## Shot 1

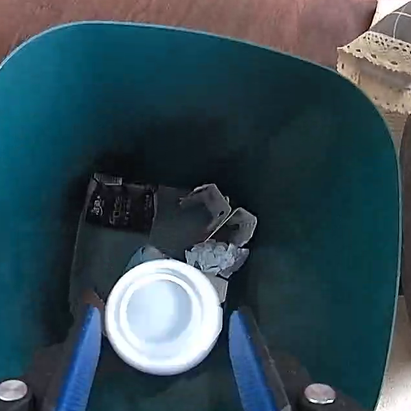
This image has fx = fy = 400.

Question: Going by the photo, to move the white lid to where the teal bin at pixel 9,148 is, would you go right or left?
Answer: Left.

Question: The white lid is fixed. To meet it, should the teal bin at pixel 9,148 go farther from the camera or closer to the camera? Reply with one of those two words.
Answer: Closer.

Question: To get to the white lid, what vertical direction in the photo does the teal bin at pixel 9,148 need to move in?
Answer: Down.

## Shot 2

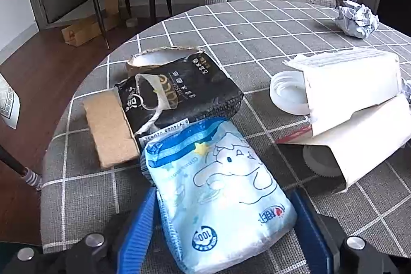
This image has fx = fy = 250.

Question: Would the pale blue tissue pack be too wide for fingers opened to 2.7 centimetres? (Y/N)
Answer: Y.

